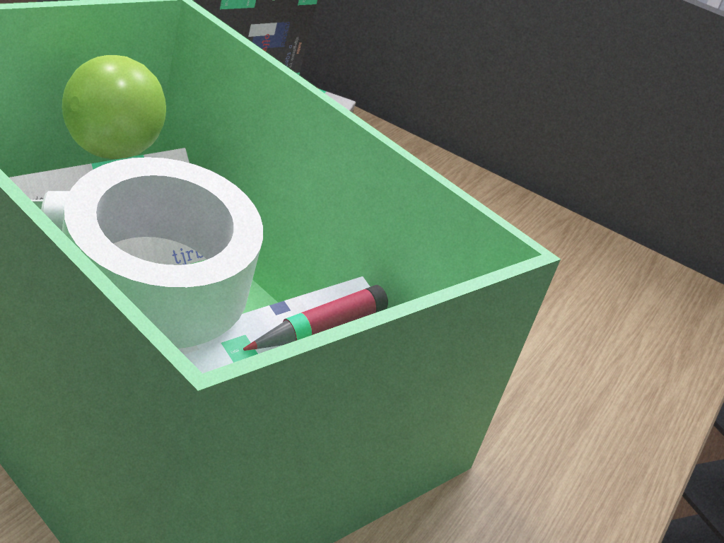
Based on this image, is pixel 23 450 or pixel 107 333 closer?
pixel 107 333

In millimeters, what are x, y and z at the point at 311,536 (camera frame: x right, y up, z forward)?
(-28, -149, 588)

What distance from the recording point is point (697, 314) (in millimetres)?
953

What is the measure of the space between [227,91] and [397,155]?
17.5cm

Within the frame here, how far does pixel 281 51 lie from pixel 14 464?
1.688 feet

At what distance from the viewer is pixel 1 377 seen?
57.0 cm

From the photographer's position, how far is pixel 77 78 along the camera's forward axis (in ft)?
2.325

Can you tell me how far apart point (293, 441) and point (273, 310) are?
139 mm

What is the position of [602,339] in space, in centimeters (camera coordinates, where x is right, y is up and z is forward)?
(20.0, -5.6, 87.6)

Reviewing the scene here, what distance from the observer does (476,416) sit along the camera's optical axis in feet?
2.148

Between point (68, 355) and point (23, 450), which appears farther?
point (23, 450)

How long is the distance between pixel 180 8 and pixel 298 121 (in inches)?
5.93

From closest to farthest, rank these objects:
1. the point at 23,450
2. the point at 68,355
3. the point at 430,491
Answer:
the point at 68,355
the point at 23,450
the point at 430,491

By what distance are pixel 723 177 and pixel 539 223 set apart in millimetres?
177

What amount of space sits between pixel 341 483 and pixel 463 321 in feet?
0.367

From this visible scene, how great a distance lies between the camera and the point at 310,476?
54.6 centimetres

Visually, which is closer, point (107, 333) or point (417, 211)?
point (107, 333)

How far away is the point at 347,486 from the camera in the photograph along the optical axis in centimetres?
58.3

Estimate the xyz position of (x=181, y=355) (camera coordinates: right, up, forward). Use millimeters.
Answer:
(-77, -36, 449)

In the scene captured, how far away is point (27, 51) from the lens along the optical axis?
28.72 inches

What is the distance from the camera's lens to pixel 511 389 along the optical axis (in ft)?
2.572

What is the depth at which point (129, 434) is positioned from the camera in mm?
483

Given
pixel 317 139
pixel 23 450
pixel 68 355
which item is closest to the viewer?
pixel 68 355
